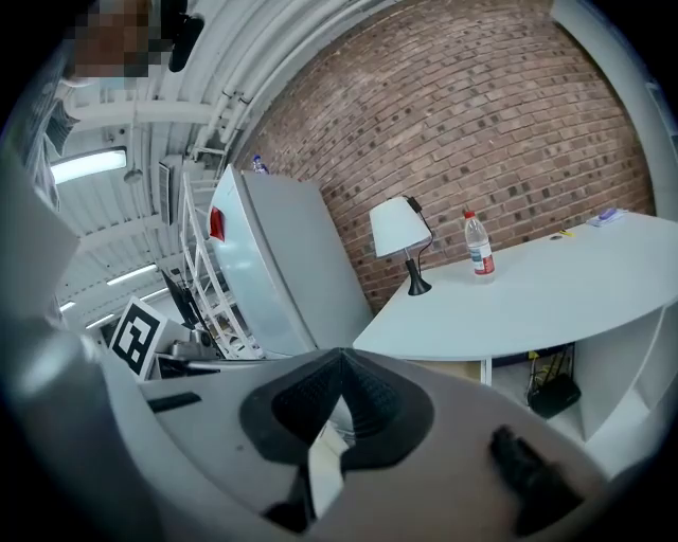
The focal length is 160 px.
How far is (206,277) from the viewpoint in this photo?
1.525m

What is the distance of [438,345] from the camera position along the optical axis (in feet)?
0.988

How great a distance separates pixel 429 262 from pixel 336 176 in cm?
77.9

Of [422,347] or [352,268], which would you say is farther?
[352,268]

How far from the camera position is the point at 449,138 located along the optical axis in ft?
1.847

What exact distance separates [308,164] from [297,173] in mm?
130

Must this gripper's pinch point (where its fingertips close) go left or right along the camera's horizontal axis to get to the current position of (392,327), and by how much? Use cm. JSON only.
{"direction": "right", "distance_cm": 16.2}

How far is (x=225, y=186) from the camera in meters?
0.548

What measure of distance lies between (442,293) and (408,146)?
0.753m

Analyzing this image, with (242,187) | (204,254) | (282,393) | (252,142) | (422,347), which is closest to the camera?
(282,393)

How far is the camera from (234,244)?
2.044ft

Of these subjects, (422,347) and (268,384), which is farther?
(422,347)

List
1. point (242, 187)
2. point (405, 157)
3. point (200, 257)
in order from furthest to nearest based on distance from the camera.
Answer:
point (200, 257)
point (405, 157)
point (242, 187)

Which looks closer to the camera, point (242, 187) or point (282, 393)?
point (282, 393)

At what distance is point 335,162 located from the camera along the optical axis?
92.2 centimetres

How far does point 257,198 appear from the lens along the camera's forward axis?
0.590 meters

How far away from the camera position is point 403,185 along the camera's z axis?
77.1 centimetres

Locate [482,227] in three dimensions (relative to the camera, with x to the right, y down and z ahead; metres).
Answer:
(0.417, -0.121, 0.374)

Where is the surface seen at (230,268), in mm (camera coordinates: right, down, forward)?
(-577, 3, 728)

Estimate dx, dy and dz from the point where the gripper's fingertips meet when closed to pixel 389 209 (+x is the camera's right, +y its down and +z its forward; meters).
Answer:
(0.171, -0.256, 0.412)

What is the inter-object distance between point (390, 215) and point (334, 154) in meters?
0.714

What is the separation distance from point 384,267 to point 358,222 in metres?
0.321

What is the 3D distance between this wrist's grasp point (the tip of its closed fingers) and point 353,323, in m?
0.804

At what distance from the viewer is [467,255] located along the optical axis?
0.697m

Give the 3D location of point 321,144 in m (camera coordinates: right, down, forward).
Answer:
(-0.138, -0.845, 0.926)

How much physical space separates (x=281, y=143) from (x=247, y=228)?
106.6cm

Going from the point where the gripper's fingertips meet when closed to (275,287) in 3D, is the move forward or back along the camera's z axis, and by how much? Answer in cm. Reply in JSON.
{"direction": "forward", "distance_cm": 45.0}
